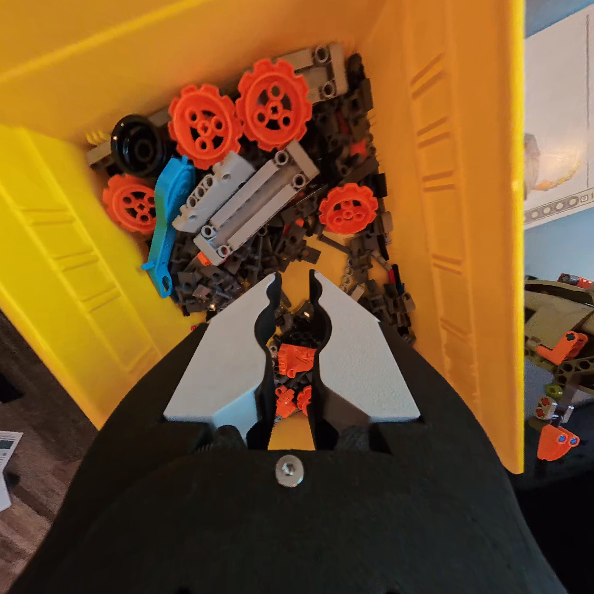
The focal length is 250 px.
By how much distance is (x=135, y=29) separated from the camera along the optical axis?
0.096 metres

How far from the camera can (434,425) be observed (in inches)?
2.42

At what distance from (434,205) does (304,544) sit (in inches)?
6.12

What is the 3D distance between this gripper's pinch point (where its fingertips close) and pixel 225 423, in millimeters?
101

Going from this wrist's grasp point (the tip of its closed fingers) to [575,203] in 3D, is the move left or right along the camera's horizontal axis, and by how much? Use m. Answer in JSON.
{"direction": "right", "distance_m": 0.213}

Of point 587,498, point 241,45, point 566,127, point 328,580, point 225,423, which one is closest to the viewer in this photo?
point 328,580

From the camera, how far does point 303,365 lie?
217 mm

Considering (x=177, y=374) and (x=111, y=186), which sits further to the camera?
(x=111, y=186)

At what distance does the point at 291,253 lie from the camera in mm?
187

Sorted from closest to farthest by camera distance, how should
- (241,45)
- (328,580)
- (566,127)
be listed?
(328,580), (241,45), (566,127)

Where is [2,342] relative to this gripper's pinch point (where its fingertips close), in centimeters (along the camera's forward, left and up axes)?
(80.7, 113.5, -18.9)

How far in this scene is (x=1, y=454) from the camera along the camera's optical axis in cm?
79.5

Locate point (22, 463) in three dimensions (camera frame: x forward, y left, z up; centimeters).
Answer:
(117.4, 129.4, -78.6)

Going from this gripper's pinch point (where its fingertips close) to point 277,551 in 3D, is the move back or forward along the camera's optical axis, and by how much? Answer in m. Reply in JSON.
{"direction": "back", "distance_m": 0.112}

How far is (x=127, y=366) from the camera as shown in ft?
0.478

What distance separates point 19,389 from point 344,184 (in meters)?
1.536

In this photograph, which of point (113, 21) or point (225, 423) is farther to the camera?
point (113, 21)

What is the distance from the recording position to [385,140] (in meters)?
0.162

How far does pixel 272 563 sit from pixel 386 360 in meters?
0.055

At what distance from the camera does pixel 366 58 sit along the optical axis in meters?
0.151

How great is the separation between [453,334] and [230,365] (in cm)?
15.2

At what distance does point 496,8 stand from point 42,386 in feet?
5.090

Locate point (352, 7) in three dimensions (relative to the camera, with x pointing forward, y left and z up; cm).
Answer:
(11.9, -2.7, 13.8)

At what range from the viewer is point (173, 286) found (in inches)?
7.77

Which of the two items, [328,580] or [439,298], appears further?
[439,298]

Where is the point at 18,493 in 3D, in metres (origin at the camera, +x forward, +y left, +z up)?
(1.234, 1.381, -0.974)

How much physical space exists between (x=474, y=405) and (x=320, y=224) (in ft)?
0.546
